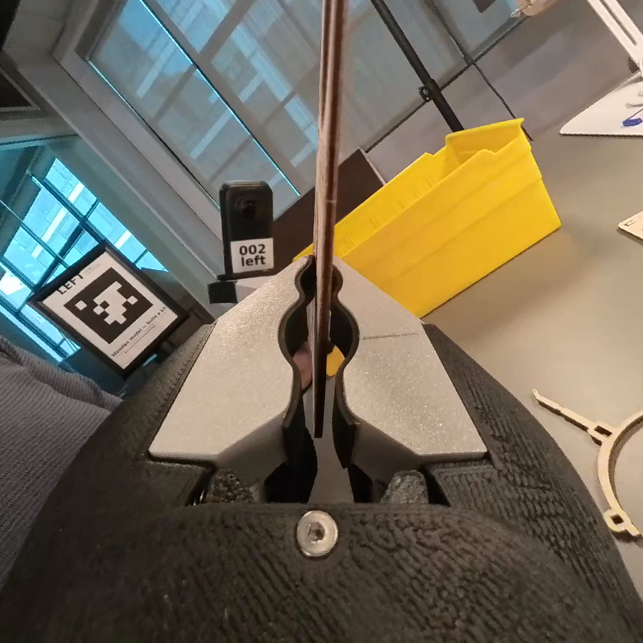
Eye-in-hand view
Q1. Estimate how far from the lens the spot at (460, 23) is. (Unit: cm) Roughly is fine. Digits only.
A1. 208

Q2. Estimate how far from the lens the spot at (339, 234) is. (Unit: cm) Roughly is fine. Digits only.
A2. 51

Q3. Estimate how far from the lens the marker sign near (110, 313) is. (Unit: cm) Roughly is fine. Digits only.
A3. 95

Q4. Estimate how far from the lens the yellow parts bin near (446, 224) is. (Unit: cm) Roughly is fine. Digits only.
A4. 30

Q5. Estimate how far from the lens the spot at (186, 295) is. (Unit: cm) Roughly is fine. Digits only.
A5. 317

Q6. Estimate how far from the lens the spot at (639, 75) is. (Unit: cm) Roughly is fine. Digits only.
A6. 42

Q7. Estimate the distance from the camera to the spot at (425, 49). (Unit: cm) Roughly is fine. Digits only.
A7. 220

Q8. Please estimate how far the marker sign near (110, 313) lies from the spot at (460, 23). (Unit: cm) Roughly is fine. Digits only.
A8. 264

